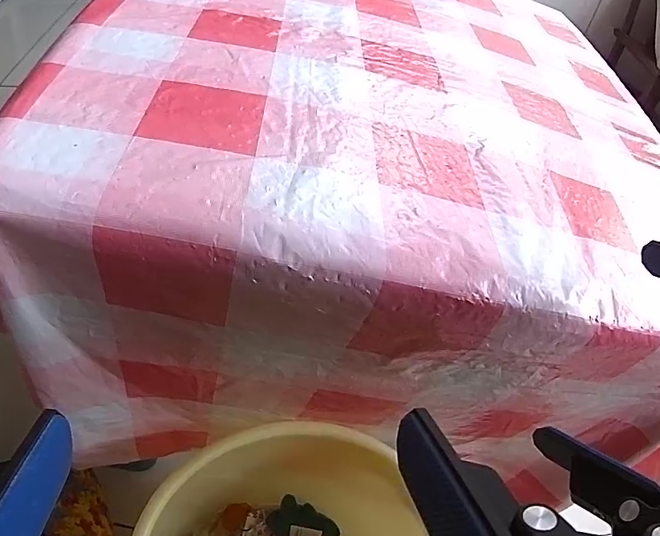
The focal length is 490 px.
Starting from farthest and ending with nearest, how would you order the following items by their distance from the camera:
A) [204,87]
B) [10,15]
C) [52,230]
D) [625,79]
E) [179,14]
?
[625,79] → [10,15] → [179,14] → [204,87] → [52,230]

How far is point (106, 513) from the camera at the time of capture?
415mm

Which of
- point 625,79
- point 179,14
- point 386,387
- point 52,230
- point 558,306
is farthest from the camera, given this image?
point 625,79

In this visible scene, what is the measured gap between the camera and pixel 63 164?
0.609 ft

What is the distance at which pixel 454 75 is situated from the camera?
0.332 metres

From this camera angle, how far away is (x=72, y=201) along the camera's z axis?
0.174 meters

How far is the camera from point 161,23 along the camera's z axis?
286 mm

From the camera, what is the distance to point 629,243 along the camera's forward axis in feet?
0.857

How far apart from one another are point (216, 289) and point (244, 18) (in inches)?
8.60

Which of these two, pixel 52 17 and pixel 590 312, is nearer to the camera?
pixel 590 312

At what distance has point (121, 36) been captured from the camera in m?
0.264

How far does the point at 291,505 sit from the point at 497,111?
39.3cm

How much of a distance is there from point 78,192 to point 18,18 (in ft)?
4.452

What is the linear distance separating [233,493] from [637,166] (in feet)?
1.485

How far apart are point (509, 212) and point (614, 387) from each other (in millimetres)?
137

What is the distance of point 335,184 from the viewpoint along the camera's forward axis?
219 millimetres

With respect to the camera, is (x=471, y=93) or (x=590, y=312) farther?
(x=471, y=93)

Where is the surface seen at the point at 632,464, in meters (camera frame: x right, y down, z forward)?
(0.264, 0.156, 0.336)

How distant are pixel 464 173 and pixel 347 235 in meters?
0.093

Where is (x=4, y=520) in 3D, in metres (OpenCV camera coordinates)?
(-0.058, 0.047, 0.067)

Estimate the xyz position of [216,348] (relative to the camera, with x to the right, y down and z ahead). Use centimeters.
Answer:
(-5.7, 4.1, 24.1)

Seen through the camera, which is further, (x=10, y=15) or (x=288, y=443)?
(x=10, y=15)

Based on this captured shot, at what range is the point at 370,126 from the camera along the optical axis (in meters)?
0.259
